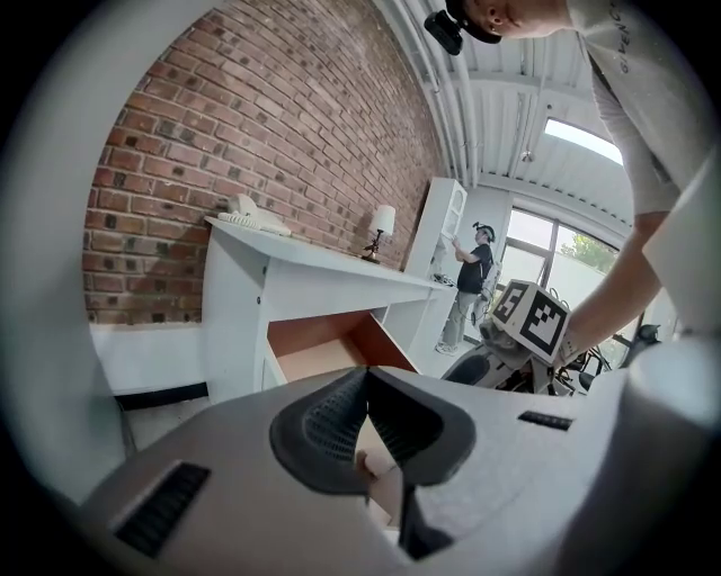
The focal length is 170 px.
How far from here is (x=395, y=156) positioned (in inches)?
43.49

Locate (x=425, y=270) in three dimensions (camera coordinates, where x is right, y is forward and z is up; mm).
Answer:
(641, 1699, 154)

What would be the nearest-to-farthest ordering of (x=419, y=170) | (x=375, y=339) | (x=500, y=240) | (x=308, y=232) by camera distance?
(x=375, y=339) < (x=308, y=232) < (x=419, y=170) < (x=500, y=240)

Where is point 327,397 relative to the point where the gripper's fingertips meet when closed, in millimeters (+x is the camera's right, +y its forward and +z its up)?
(-23, -45, 5)

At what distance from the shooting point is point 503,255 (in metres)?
2.533

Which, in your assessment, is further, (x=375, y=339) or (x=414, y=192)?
(x=414, y=192)

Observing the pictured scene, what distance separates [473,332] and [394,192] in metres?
2.529

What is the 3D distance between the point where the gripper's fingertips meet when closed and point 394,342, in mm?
306

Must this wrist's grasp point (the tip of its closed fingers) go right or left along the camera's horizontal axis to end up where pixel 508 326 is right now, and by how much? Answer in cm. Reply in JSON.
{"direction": "right", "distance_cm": 14.7}

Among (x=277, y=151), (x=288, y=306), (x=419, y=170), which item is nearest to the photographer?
(x=288, y=306)

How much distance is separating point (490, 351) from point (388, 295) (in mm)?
250

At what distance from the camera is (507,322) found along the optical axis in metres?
0.152

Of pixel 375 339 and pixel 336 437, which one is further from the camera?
pixel 375 339

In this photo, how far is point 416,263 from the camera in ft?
5.724

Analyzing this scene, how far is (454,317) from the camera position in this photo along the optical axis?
66.56 inches

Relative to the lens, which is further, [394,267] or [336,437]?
[394,267]

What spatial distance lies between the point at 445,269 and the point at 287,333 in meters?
2.900

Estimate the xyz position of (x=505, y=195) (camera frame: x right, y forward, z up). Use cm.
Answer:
(246.4, 223.8, 157.2)

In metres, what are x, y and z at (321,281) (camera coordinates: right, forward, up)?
(-0.053, 0.212, 0.005)

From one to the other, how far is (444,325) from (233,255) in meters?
1.991

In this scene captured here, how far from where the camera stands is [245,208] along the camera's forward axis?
0.346 m

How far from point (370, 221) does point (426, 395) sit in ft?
3.900

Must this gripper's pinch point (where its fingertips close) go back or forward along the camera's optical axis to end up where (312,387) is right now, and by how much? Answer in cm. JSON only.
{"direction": "back", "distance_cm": 3.8}

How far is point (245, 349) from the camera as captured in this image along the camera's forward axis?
0.183 meters

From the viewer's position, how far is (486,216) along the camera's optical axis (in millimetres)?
2414

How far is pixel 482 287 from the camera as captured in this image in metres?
1.533

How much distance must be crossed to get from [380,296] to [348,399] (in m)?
0.295
